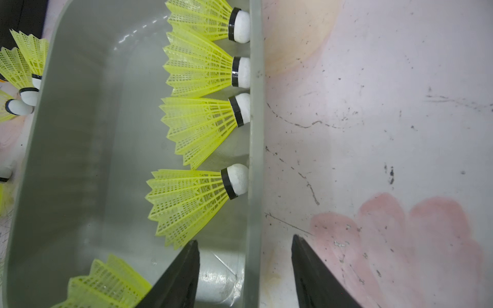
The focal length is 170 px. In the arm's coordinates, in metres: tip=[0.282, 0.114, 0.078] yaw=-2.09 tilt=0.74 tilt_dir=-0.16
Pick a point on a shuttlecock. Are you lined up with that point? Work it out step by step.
Shuttlecock: pixel (189, 195)
Spot straight below the gripper: (246, 248)
Offset right in the picture ≈ -0.052 m
Offset up in the picture ≈ 0.027 m
Picture right, in the arm's axes = (cos(yaw), sin(yaw)) = (cos(-2.09), sin(-2.09)) = (-0.496, -0.868)
Picture up, in the arm's axes = (-sin(yaw), cos(yaw)) = (0.868, -0.496)
Move = offset right × picture right + offset up × picture up = -0.052 × (-0.496, -0.868) + 0.027 × (0.868, -0.496) = (0.049, 0.032) m
Goal = tip + move = (0.282, 0.114) + (0.049, 0.032) = (0.331, 0.146) m
Distance to move = √(0.049² + 0.032²) = 0.059 m
Lined up (within 0.02 m)? 0.059 ≥ 0.02, so no
